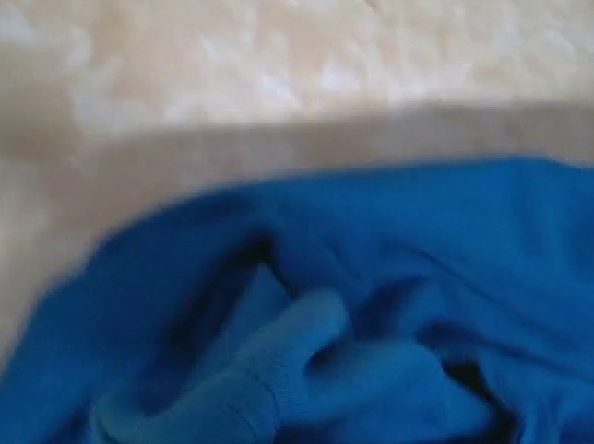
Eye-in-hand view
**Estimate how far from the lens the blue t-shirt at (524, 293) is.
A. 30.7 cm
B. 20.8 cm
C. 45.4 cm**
A.

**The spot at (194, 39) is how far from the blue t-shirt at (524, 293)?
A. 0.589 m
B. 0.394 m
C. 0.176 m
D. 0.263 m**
C.

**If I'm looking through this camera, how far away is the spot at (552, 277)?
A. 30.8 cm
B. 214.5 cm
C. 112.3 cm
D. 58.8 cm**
A.

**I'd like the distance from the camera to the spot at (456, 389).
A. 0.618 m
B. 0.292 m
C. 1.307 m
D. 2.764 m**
B.

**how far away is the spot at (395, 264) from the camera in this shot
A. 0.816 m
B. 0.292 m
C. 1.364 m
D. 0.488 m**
B.

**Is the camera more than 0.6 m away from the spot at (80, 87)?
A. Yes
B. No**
B.

